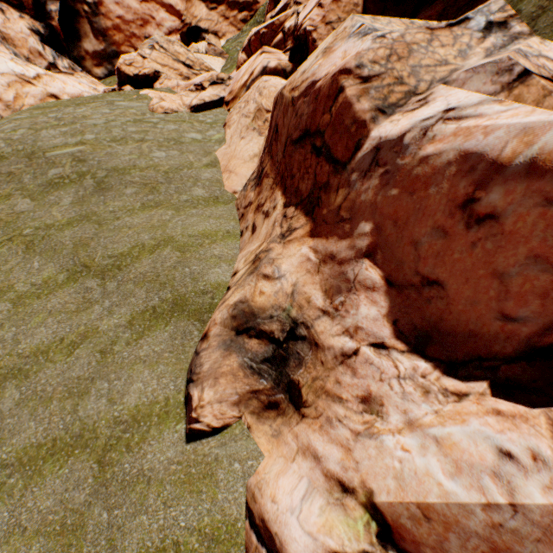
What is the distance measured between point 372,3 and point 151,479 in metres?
24.7

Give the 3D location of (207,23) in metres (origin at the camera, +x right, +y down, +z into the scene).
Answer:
(-8.65, -31.82, 34.81)

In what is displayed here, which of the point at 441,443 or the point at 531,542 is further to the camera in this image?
the point at 441,443

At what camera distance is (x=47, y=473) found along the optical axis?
6.98m

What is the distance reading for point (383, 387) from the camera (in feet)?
17.3

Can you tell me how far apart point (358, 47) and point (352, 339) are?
22.7 feet

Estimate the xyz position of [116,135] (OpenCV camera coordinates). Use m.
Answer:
(-9.48, -8.36, 16.36)

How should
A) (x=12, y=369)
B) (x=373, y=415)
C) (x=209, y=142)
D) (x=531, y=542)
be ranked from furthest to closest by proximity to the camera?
(x=209, y=142) > (x=12, y=369) > (x=373, y=415) > (x=531, y=542)

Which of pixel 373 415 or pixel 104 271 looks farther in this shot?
pixel 104 271

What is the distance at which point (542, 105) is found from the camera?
4.47 metres

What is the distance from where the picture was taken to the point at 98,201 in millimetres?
13070

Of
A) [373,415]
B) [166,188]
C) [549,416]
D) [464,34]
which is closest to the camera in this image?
[549,416]

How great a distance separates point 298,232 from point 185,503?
22.9 feet

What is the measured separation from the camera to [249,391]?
7.24 m

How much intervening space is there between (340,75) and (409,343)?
6.21m

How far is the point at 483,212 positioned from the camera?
413cm

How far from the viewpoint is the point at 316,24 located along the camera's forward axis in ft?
53.2

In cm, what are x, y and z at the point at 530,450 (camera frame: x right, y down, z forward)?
(321, 220, 349)

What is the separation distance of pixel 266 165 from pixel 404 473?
32.2 feet

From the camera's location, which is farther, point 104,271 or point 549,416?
point 104,271

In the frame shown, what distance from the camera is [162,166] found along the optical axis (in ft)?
48.1

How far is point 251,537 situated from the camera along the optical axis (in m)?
5.57

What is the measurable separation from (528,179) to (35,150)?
2085 centimetres
